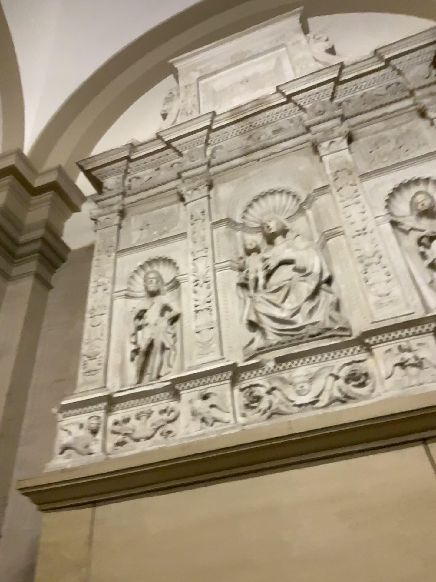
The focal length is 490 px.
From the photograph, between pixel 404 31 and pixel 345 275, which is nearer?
pixel 345 275

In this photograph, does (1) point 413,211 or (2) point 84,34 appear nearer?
(1) point 413,211

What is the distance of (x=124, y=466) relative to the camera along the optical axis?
5.84ft

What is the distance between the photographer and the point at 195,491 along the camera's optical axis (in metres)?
1.73

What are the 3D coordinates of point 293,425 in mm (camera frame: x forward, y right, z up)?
(1650, 250, -457)

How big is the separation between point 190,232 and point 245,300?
0.61 metres

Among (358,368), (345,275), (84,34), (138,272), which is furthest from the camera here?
(84,34)

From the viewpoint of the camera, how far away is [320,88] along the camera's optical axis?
2.91 metres

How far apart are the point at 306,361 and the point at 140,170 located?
1.78 metres

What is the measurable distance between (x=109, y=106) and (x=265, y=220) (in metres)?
2.17

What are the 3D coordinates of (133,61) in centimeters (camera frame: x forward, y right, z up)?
(402, -70, 188)

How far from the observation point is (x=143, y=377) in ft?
7.34

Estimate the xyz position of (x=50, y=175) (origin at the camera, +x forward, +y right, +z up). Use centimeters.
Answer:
(333, -115, 78)

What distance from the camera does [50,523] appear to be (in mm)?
1858

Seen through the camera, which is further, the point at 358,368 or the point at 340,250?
the point at 340,250

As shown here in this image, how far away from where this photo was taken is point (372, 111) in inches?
106

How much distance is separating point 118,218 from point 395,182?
5.13 ft

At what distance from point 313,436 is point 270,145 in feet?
5.90

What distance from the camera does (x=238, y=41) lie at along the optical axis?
3527mm

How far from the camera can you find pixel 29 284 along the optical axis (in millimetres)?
2965

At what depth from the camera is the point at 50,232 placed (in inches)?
124

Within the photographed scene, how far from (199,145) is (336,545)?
2.32 metres

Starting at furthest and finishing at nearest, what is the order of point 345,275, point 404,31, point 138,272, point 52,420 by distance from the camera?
point 404,31
point 138,272
point 52,420
point 345,275
